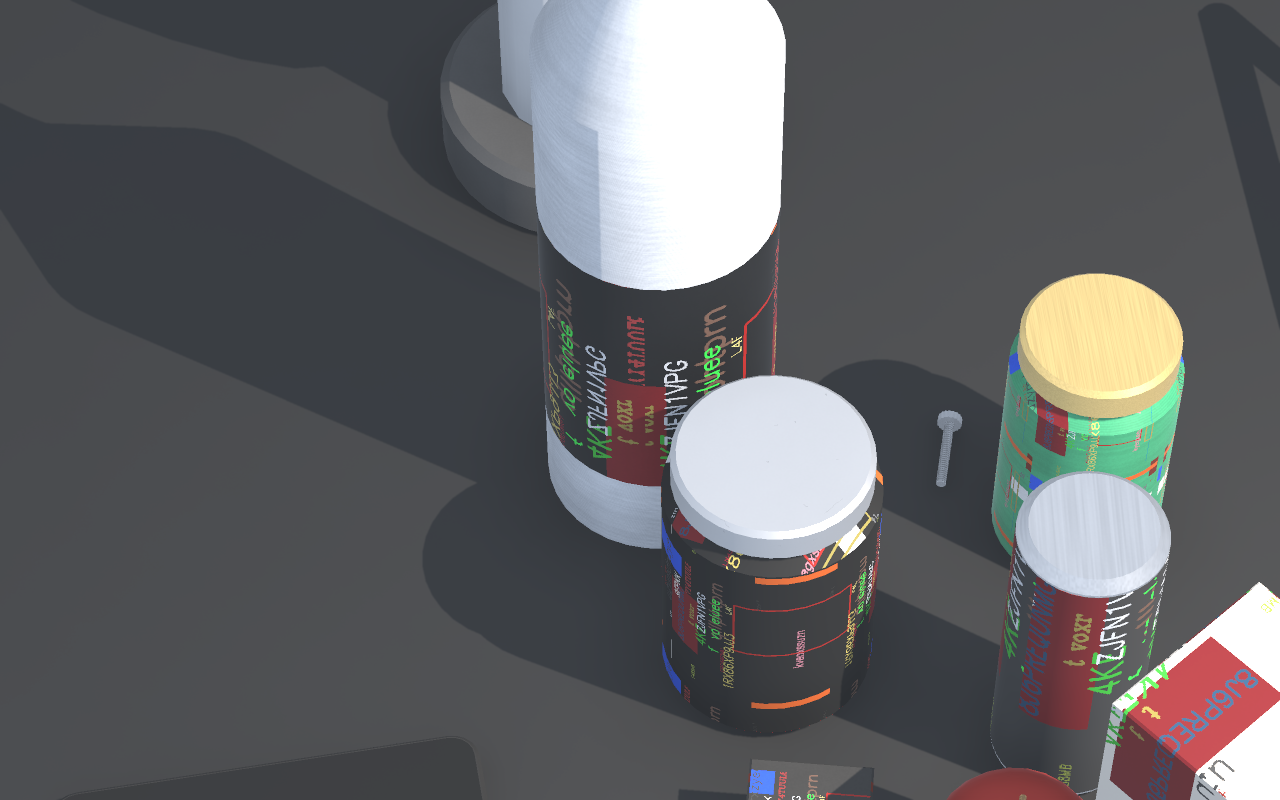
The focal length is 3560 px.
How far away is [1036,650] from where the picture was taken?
1.238 metres

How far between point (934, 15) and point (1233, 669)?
20.44 inches

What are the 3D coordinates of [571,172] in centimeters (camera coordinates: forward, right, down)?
(122.2, -2.3, -7.8)

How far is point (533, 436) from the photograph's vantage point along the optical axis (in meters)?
1.410

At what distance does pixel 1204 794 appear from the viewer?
3.545ft

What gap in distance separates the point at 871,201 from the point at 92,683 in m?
0.385

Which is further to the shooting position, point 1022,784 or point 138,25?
point 138,25

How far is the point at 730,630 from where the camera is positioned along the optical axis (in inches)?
49.94

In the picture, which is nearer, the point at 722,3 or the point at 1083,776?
the point at 722,3

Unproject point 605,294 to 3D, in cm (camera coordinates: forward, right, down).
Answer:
(126.2, -1.2, -3.7)

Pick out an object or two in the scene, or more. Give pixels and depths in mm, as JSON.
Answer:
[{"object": "can", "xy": [1076, 621], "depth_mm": 1214}, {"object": "jar", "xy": [1088, 390], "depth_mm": 1271}]

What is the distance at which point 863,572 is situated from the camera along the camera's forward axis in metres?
1.265

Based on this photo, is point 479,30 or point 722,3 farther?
point 479,30

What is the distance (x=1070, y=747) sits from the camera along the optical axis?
50.20 inches

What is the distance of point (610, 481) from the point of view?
1348 millimetres

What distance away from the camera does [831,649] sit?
50.57 inches

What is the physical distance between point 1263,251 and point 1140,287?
18.2cm

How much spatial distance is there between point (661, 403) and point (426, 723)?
149 millimetres
